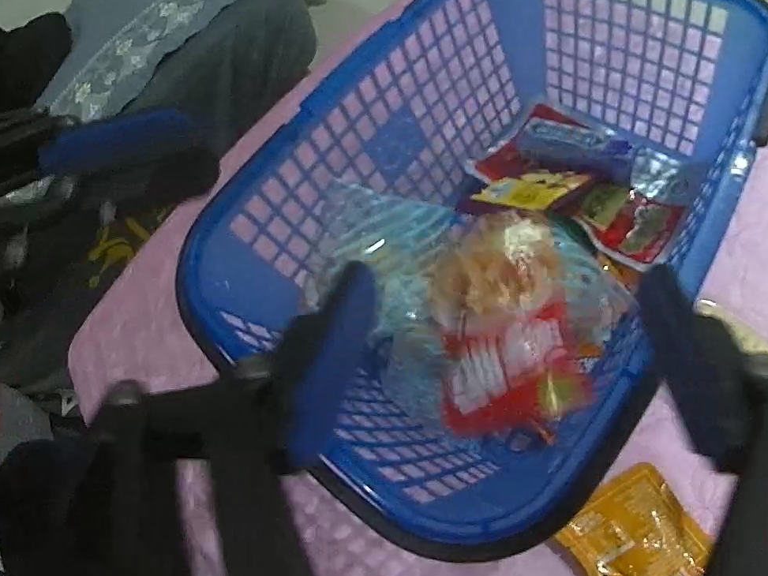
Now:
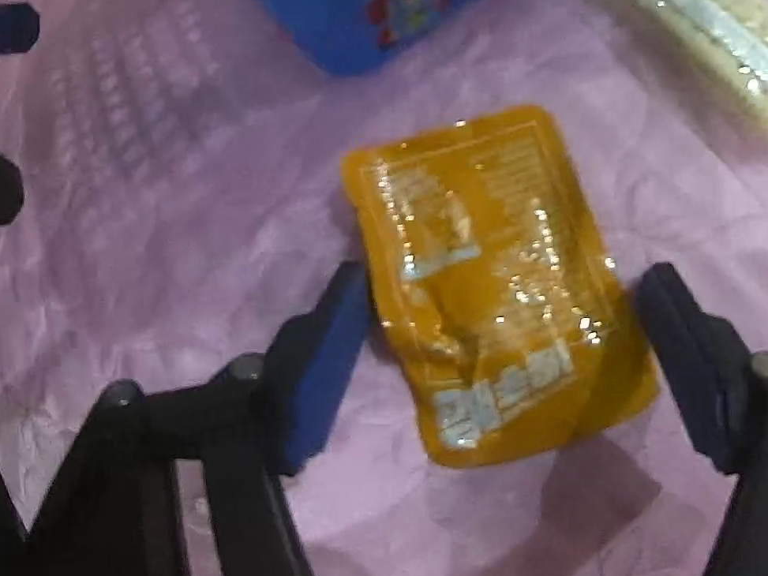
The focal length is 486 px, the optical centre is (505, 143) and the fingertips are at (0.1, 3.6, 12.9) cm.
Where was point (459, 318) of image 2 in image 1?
[632, 574]
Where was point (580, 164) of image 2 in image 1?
[673, 487]
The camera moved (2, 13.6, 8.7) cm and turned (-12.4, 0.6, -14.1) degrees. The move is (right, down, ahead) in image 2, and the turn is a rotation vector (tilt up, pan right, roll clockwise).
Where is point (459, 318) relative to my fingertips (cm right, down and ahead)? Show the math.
In image 1: (632, 574)
Lens distortion: too large to triangulate
Depth by eye ≈ 10.7 cm
Right of the camera ≈ -1.1 cm
Down from the camera ≈ 4.1 cm
Offset = (right, down, depth) − fingertips = (-1.1, 4.1, 10.7) − (0.1, 3.6, 12.9) = (-1.2, 0.5, -2.2) cm
If I closed now, would that point be between the fingertips? yes
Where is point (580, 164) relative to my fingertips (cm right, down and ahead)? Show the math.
In image 1: (673, 487)
Lens distortion: too large to triangulate
Depth by eye ≈ 13.7 cm
Right of the camera = (x − centre x) × depth / focal length = (580 − 505) × 13.7 / 486 = 2.1 cm
Down from the camera = (y − centre y) × depth / focal length = (164 − 143) × 13.7 / 486 = 0.6 cm
Offset = (right, down, depth) − fingertips = (2.1, 0.6, 13.7) − (0.1, 3.6, 12.9) = (2.0, -3.0, 0.8) cm
If I closed now, would that point be between the fingertips? no
